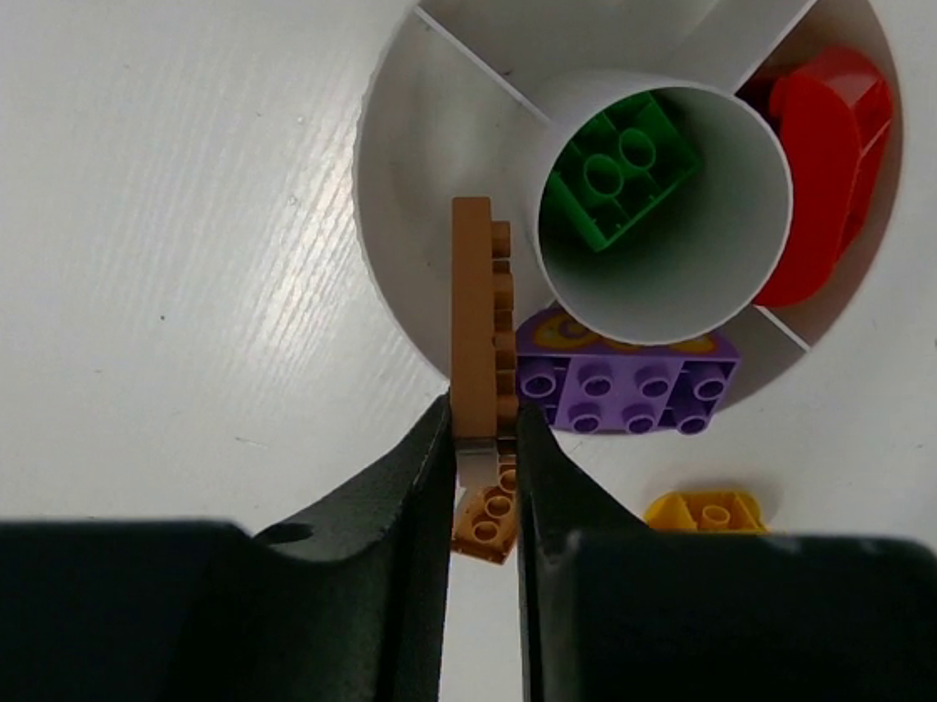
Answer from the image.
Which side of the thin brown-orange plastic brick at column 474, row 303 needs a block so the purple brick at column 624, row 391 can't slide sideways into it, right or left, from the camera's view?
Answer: Right
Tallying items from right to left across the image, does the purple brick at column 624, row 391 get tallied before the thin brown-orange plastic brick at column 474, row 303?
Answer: Yes
